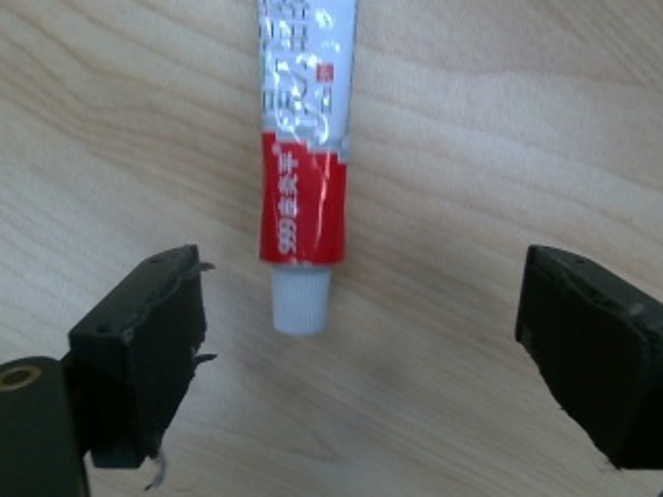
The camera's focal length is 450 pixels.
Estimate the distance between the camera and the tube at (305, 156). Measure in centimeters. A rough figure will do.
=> 10
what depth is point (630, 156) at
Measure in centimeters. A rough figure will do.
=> 12
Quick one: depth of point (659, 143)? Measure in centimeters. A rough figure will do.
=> 12
